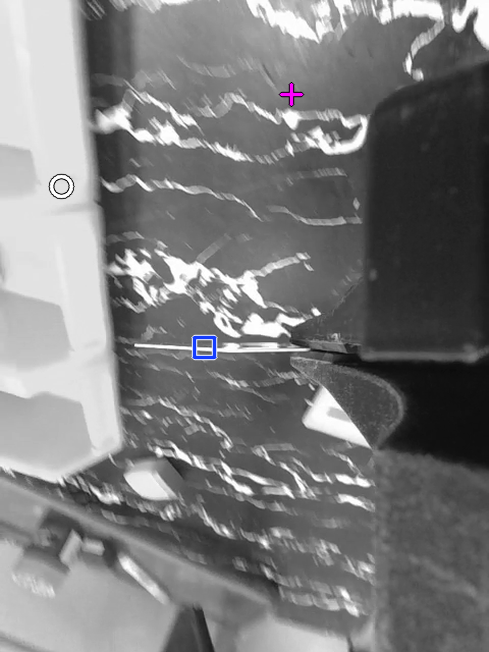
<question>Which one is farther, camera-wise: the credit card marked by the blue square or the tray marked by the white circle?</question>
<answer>The credit card</answer>
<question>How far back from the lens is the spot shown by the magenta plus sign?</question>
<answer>21.8 cm</answer>
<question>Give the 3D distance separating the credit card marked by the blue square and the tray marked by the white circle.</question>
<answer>15.6 cm</answer>
